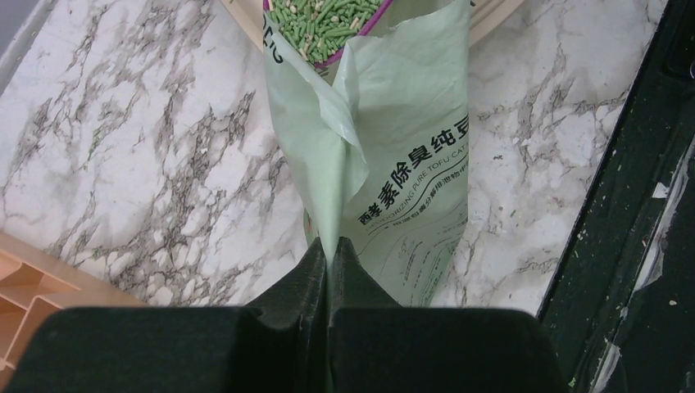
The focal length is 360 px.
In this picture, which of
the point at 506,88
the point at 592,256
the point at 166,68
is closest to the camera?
the point at 592,256

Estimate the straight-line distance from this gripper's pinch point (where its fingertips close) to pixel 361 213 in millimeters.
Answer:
24

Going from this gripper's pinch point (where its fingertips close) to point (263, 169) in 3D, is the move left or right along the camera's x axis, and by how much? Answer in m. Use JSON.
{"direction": "left", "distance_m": 0.092}

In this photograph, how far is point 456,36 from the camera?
146 mm

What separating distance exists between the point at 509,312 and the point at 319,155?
10.6cm

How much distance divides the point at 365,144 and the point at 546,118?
303mm

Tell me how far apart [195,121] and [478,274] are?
0.36 meters

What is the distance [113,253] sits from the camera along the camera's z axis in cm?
41.0

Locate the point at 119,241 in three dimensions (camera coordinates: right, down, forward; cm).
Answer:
(-27.1, 4.8, 41.2)

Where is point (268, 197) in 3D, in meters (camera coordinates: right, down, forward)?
(-0.092, -0.003, 0.396)

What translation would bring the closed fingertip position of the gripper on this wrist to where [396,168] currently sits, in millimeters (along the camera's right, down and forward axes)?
(28, -34, 14)

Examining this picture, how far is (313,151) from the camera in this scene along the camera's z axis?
0.444ft

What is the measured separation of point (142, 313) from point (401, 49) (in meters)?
0.14

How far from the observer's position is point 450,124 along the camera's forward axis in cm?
16.2

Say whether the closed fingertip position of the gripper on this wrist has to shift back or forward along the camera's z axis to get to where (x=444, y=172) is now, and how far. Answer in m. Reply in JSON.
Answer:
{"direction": "forward", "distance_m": 0.033}

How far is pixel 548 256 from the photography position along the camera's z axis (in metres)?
0.35

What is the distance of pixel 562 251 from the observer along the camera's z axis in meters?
0.35

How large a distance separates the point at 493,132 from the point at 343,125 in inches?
11.60

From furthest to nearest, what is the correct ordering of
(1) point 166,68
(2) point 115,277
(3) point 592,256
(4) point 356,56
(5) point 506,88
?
1. (1) point 166,68
2. (2) point 115,277
3. (5) point 506,88
4. (3) point 592,256
5. (4) point 356,56

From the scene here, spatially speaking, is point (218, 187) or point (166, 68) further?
point (166, 68)

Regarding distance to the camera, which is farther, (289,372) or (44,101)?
(44,101)

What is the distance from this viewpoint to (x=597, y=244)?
1.131 feet

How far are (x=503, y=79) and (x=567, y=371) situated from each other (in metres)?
0.30

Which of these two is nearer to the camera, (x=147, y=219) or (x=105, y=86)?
(x=147, y=219)

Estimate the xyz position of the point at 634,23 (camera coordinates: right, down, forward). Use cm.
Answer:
(30.1, -18.8, 37.3)

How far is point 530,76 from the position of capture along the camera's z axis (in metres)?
0.38

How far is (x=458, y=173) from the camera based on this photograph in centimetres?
18.9
